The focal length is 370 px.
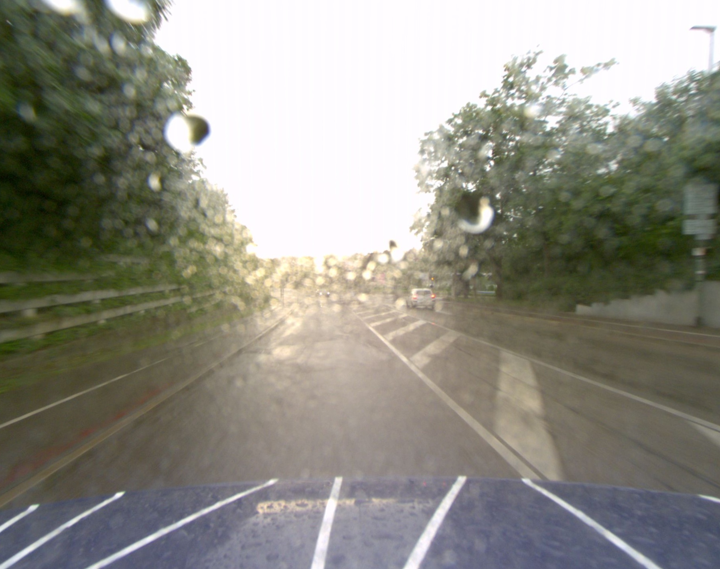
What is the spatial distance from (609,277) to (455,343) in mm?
8653

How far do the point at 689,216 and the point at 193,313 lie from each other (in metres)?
18.5

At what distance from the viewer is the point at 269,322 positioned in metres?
18.0

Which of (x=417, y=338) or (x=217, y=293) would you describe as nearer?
(x=417, y=338)

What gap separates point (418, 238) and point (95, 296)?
25199 mm

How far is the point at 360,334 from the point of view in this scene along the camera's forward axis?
13741mm

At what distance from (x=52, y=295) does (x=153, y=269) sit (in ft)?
18.3

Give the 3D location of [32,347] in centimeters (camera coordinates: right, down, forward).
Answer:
(-723, 139, 758)

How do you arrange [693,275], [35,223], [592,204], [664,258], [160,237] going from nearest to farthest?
1. [35,223]
2. [693,275]
3. [664,258]
4. [592,204]
5. [160,237]

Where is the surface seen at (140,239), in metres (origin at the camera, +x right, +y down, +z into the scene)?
(-9.42, -1.91, 15.09)

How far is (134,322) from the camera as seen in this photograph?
38.5 feet

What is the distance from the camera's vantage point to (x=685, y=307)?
11.7m

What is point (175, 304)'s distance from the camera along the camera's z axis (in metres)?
15.2

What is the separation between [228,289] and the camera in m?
23.9

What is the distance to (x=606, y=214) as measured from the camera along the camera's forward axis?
14.2 metres

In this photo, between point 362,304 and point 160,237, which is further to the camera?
point 362,304

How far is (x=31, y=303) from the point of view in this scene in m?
7.71

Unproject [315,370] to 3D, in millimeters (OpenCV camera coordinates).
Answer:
(-964, 1791, 7491)

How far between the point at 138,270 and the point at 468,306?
22.2 m

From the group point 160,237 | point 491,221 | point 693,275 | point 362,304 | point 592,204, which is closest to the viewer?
point 693,275

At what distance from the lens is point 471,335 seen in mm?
12773

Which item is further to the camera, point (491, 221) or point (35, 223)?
point (491, 221)

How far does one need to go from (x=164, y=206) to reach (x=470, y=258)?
28.2 meters
